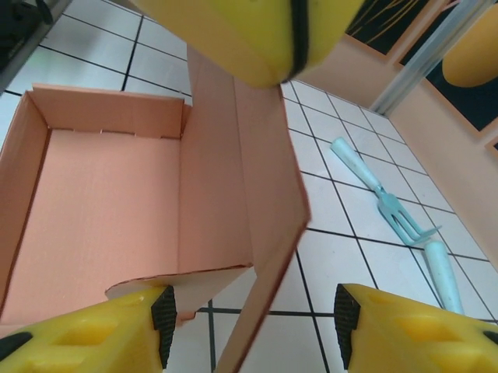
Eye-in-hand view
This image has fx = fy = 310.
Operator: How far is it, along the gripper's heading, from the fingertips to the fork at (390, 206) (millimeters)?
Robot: It's 338 mm.
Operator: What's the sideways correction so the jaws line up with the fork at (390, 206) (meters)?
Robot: 0.21 m to the right to line up with the fork at (390, 206).
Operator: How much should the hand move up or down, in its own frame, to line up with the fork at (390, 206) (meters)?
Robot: The up/down offset of the fork at (390, 206) from the tool axis, in the end effector's frame, is 0.16 m down.
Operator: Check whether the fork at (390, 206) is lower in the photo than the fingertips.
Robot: No.
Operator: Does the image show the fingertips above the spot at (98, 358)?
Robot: Yes.
